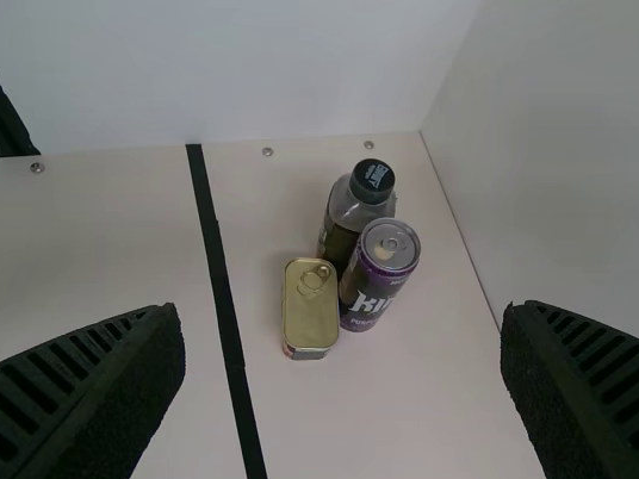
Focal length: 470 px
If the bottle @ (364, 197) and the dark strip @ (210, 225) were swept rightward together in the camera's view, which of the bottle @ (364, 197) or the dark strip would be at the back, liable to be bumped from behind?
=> the dark strip
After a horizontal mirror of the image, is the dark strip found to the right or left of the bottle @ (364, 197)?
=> right
